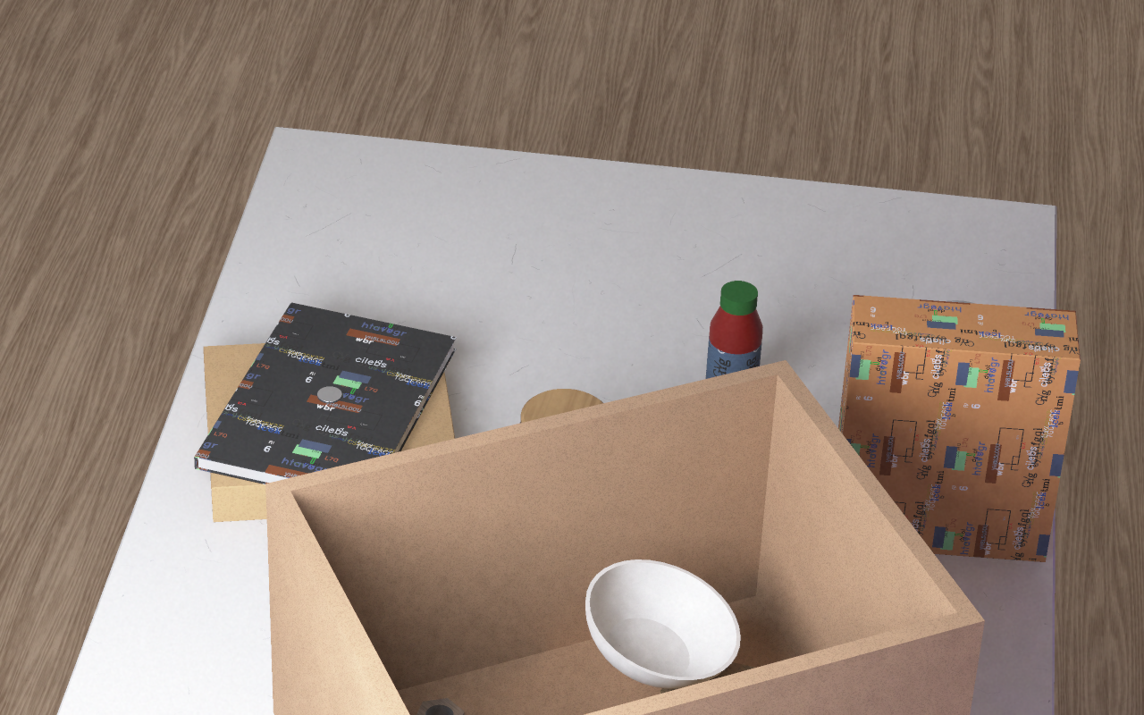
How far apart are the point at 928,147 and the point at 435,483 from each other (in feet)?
6.44

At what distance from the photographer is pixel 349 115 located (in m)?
4.03

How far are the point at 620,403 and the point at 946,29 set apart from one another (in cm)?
215.3

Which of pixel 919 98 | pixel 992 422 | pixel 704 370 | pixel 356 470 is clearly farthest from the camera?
pixel 919 98

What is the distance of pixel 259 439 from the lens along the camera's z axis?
2.43 m

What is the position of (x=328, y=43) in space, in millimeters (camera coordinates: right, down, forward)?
(-329, -425, 4166)

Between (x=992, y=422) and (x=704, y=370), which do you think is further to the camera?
(x=704, y=370)

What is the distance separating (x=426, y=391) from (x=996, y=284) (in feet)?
1.80

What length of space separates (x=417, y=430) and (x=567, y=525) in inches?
10.19

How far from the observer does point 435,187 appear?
280.3cm

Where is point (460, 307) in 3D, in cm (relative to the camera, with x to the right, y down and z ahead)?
(-9.6, -4.3, 266.0)

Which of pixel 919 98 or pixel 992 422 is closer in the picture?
pixel 992 422

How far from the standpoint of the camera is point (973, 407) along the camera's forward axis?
2334 mm

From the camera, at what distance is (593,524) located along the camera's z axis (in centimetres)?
225.9

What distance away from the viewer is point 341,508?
2.15 meters

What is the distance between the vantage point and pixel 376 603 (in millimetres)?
2218

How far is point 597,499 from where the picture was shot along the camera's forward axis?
7.366 ft
